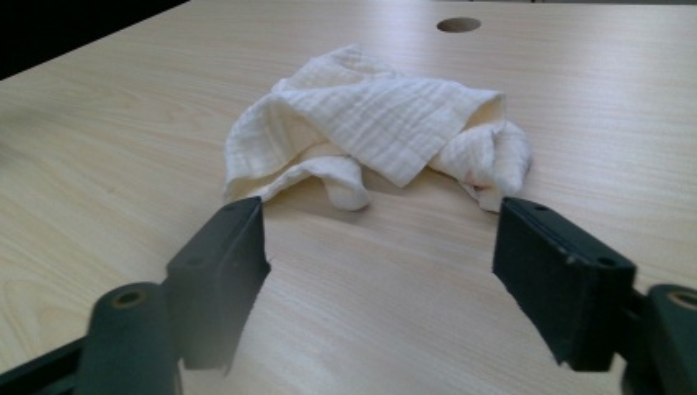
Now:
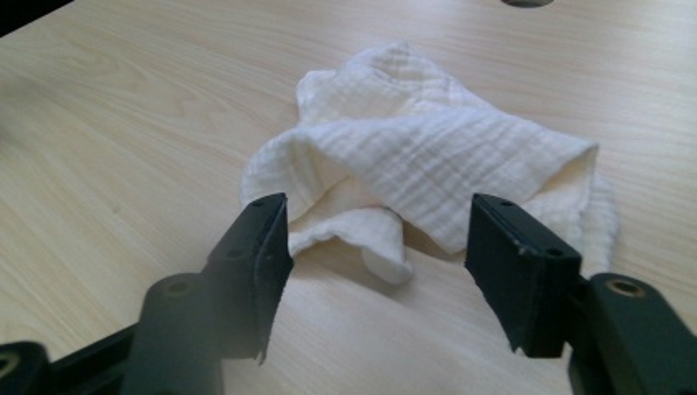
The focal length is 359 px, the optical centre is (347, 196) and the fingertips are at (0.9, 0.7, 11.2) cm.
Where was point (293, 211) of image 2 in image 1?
[269, 166]
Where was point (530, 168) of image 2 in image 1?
[455, 112]
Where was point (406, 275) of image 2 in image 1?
[364, 200]
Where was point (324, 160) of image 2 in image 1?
[294, 125]
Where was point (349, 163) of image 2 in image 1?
[313, 115]
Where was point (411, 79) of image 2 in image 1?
[365, 72]
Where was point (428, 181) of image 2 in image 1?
[377, 127]
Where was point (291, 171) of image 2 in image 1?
[268, 132]
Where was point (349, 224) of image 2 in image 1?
[316, 162]
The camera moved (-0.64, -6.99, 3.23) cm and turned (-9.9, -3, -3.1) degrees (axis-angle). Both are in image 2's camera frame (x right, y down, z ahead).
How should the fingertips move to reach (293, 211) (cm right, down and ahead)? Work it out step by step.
Same point in image 1: (269, 166)
Lens distortion: small
Without the rotation = (269, 166) rotated by (9.9, 3, 3.1) degrees = (290, 99)
Shift in y = 99 - 211 = -112 px
Pixels from centre = 99 - 196 = -97 px
Depth = (focal length * move down - pixels from centre * move ahead) / shift = (359 * (-6.99) - (-97) * 3.23) / (-112) = (-2509.41 - (-313.31)) / (-112) = -2196.1 / (-112) = 19.6 cm
Right of the camera = (x - centre x) * depth / focal length = (293 - 347) * 19.6 / 359 = -2.9 cm
Down from the camera = (y - centre y) * depth / focal length = (211 - 196) * 19.6 / 359 = 0.8 cm
From the fingertips = (right, down, depth) - fingertips = (-2.9, 0.8, 19.6) - (0.9, 0.7, 11.2) = (-3.8, 0.1, 8.4) cm
Would the fingertips close on that exact spot? no
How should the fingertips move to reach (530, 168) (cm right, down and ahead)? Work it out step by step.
Same point in image 1: (455, 112)
Lens distortion: small
Without the rotation = (455, 112) rotated by (9.9, 3, 3.1) degrees = (489, 48)
Shift in y = 48 - 168 = -120 px
Pixels from centre = 48 - 196 = -148 px
Depth = (focal length * move down - pixels from centre * move ahead) / shift = (359 * (-6.99) - (-148) * 3.23) / (-120) = (-2509.41 - (-478.04)) / (-120) = -2031.37 / (-120) = 16.9 cm
Right of the camera = (x - centre x) * depth / focal length = (530 - 347) * 16.9 / 359 = 8.6 cm
Down from the camera = (y - centre y) * depth / focal length = (168 - 196) * 16.9 / 359 = -1.3 cm
From the fingertips = (right, down, depth) - fingertips = (8.6, -1.3, 16.9) - (0.9, 0.7, 11.2) = (7.7, -2.0, 5.7) cm
Would the fingertips close on that exact spot? no
